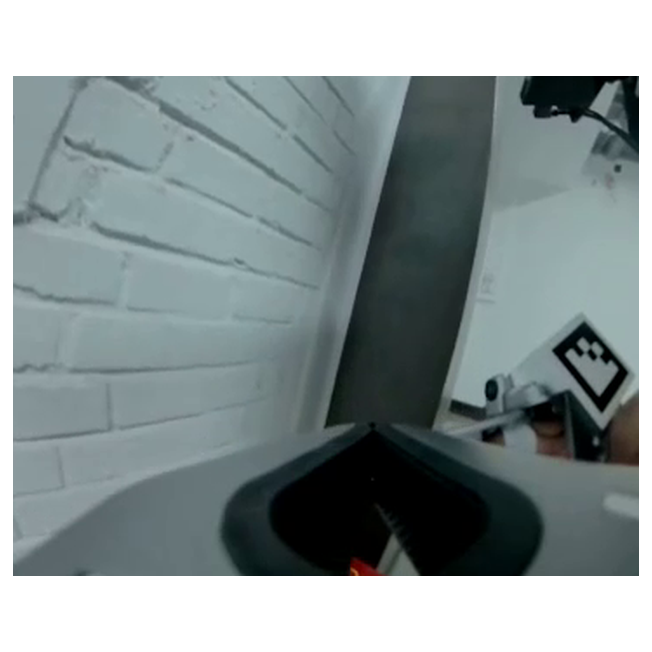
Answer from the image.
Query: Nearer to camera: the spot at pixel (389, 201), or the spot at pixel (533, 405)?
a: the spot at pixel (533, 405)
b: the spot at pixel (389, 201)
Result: a: the spot at pixel (533, 405)
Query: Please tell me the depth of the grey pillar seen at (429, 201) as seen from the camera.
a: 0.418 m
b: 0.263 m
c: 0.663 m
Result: a: 0.418 m
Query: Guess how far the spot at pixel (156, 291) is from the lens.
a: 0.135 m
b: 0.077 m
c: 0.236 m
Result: c: 0.236 m
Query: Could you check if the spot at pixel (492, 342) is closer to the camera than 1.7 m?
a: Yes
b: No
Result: b: No
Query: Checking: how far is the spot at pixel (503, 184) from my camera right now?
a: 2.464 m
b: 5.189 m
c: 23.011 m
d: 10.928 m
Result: a: 2.464 m
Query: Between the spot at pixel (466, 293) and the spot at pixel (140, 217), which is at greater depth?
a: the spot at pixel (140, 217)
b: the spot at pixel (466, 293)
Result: b: the spot at pixel (466, 293)
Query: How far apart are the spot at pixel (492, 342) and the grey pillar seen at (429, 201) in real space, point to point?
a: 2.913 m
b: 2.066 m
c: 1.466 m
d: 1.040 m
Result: a: 2.913 m
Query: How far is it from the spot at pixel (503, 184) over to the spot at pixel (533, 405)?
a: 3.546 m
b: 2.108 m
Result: a: 3.546 m
